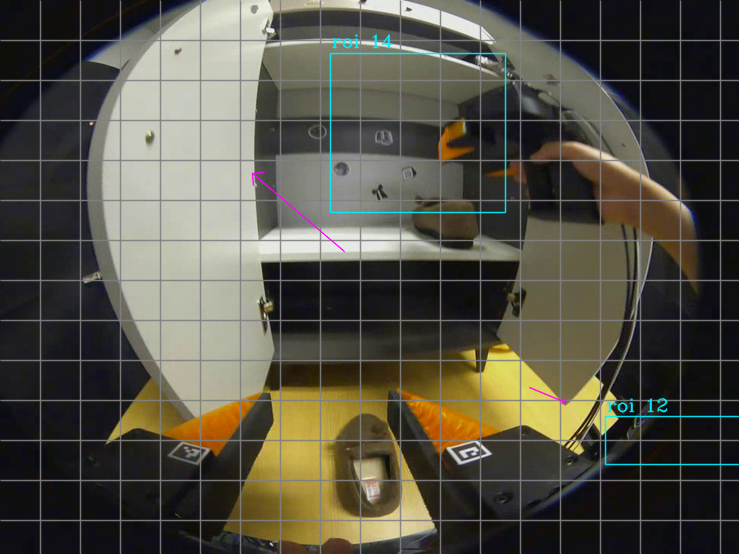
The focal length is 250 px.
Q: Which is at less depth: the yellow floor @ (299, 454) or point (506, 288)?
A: The yellow floor @ (299, 454) is closest.
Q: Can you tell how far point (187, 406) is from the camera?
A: 0.121 meters.
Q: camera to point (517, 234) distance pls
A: Maybe 0.419 meters.
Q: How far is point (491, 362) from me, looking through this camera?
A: Depth: 0.554 meters.
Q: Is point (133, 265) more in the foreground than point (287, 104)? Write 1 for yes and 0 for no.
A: 1
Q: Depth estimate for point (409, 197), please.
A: About 0.616 meters.
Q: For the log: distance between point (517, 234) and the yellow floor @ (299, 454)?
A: Around 0.606 meters.
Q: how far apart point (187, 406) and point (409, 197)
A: About 0.652 meters.
